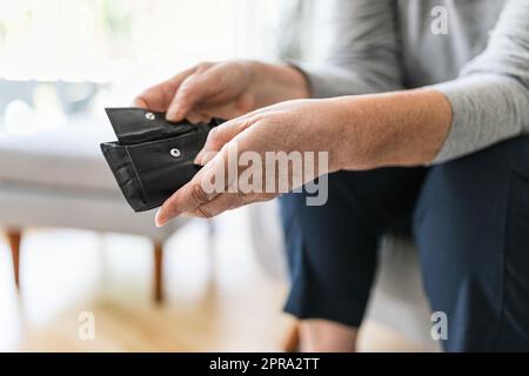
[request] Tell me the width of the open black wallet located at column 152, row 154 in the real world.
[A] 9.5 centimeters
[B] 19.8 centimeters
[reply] A
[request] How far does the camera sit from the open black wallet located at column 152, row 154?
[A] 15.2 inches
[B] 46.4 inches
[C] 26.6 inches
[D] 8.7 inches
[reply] C
